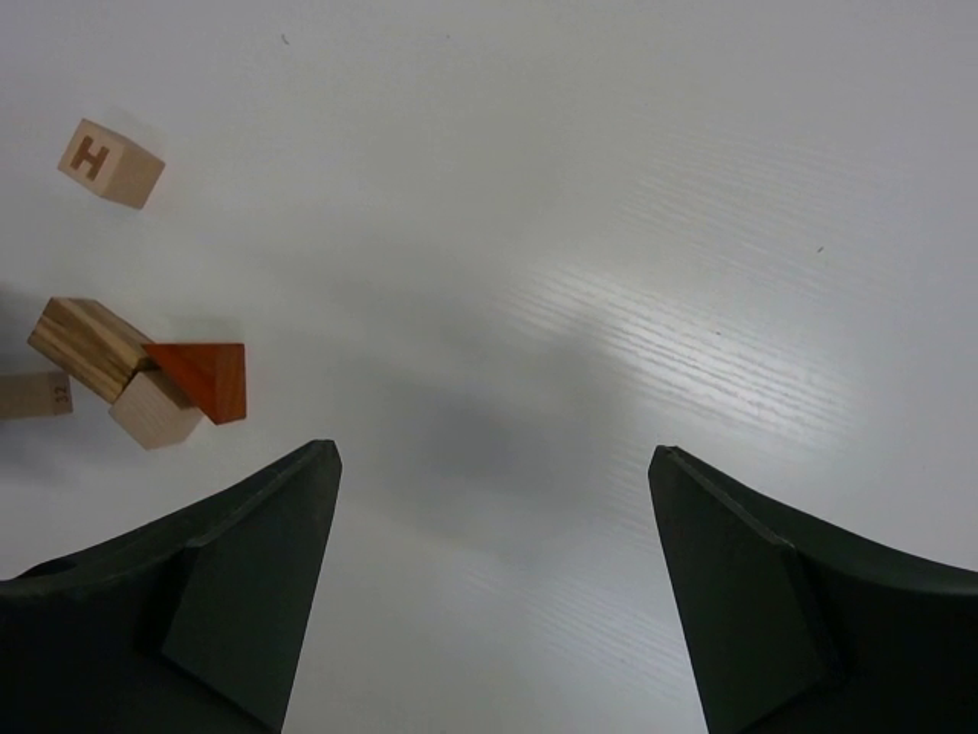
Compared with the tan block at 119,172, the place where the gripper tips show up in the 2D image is lower.
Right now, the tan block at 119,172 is 0.277 metres from the gripper tips.
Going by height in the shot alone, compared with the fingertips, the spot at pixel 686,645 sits lower.
